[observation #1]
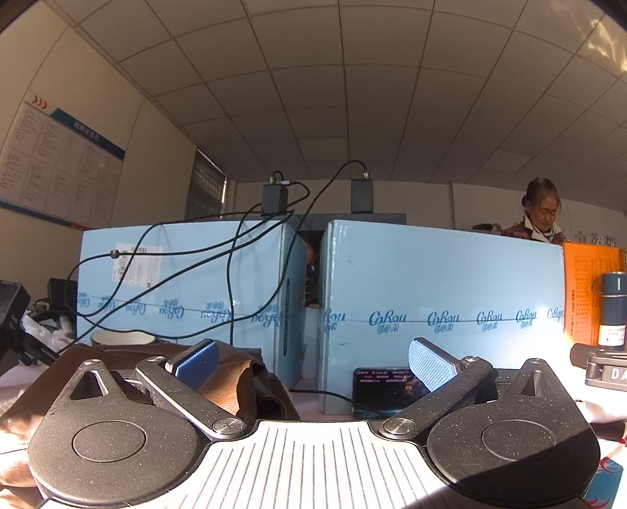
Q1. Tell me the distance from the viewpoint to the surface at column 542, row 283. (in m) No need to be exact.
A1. 0.4

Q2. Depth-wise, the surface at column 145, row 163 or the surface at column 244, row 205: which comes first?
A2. surface at column 145, row 163

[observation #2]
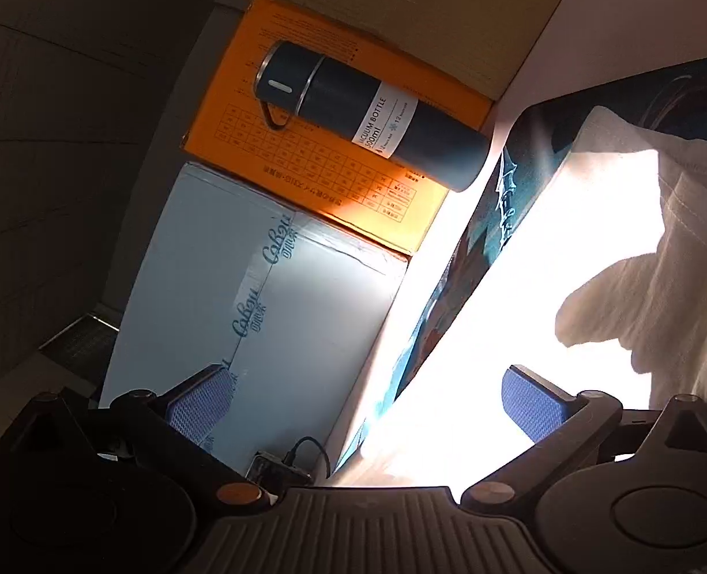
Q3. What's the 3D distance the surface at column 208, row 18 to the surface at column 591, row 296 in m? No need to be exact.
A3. 4.2

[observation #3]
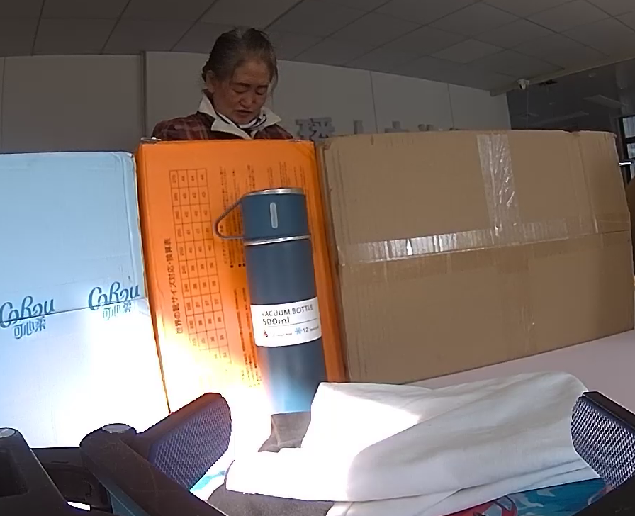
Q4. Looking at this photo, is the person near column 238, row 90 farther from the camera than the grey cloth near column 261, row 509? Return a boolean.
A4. True

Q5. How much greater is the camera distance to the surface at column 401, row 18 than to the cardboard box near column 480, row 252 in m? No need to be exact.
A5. 3.2

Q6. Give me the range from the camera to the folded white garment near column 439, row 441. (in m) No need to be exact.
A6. 0.3

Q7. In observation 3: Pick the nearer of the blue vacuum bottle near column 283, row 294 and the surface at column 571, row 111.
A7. blue vacuum bottle near column 283, row 294

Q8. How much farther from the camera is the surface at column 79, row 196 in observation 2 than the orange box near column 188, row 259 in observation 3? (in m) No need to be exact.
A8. 2.3

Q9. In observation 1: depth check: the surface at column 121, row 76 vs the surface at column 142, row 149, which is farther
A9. surface at column 142, row 149

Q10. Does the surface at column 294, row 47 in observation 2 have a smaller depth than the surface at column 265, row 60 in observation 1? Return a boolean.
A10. True

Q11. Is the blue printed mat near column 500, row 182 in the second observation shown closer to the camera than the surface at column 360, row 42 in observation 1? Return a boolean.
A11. True

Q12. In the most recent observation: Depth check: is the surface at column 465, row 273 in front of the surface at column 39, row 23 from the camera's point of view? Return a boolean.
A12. True

